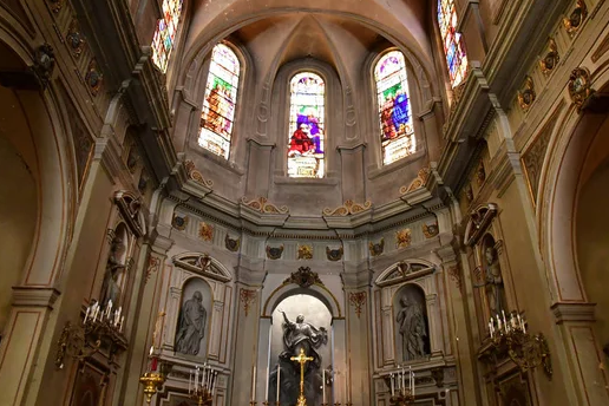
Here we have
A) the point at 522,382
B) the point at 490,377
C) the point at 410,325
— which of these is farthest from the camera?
the point at 410,325

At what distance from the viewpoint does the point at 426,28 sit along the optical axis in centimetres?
1494

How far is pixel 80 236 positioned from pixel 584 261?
8.07 m

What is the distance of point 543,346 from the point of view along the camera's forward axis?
7116mm

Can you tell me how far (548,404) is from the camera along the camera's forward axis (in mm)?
7045

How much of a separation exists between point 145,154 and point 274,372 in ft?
21.1

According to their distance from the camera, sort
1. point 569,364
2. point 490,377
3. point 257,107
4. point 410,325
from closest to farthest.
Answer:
point 569,364, point 490,377, point 410,325, point 257,107

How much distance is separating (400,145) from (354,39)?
454cm

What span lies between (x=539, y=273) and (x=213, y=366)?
7843mm

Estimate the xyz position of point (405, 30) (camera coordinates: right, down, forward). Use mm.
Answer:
(3040, -5206, 14558)

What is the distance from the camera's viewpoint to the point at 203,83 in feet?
49.0

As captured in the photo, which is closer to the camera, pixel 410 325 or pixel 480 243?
pixel 480 243

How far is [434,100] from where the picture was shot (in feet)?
44.8

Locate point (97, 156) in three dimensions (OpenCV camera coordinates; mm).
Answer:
(-3498, -789, 8265)

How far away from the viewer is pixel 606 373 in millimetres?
6416

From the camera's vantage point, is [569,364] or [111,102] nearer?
[569,364]

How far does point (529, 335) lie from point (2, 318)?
8124 millimetres

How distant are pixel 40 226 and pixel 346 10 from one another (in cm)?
1185

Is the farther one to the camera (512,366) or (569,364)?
(512,366)

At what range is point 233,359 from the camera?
12299mm

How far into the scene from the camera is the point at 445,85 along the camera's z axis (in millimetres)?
13481

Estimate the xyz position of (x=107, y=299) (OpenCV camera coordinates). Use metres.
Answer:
(-3.71, 1.81, 9.23)

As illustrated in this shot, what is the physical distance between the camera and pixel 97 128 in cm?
841
